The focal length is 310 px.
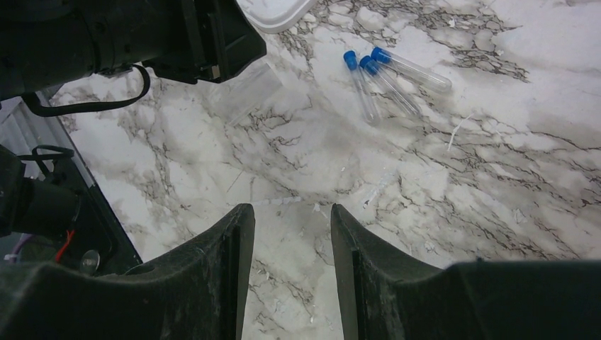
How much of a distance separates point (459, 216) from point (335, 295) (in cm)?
12.0

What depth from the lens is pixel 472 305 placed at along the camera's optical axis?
0.102ft

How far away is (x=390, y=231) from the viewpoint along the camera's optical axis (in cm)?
25.7

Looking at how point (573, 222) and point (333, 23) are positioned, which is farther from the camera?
point (333, 23)

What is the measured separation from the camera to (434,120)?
0.274 meters

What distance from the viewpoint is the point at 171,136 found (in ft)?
1.255

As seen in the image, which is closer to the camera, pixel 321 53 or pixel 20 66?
pixel 20 66

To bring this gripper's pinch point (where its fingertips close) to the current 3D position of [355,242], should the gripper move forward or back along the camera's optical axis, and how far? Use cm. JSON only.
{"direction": "back", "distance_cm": 5.5}

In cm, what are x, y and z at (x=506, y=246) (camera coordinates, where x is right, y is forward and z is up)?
(15.1, 22.6, -5.5)

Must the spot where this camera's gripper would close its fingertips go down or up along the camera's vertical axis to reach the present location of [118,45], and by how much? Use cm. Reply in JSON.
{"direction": "up", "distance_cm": 9.2}

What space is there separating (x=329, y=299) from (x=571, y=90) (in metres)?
0.259

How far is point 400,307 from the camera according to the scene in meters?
0.050

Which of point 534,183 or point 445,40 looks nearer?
point 534,183

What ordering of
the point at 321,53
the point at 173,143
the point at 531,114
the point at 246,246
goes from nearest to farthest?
the point at 246,246, the point at 531,114, the point at 321,53, the point at 173,143

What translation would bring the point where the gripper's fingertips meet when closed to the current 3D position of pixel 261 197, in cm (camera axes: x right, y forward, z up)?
(-3.6, 16.2, -0.7)

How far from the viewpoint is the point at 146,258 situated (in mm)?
337

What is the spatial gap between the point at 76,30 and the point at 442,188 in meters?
0.267

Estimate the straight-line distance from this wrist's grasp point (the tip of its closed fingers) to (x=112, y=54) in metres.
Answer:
0.138

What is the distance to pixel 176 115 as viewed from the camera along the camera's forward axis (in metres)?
0.391

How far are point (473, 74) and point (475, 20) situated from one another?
0.060 metres

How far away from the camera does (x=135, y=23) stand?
0.179 meters

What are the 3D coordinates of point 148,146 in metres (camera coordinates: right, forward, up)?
(-0.196, 0.391, 0.033)

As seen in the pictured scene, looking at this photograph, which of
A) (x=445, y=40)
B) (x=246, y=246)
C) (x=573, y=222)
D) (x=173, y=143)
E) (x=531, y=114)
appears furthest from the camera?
(x=173, y=143)

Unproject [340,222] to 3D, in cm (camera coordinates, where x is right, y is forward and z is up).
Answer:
(1.4, 11.6, -1.9)

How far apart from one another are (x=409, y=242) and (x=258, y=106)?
0.703 ft

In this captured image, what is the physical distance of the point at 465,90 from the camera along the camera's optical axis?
27.3 centimetres

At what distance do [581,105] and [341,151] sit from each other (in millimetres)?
193
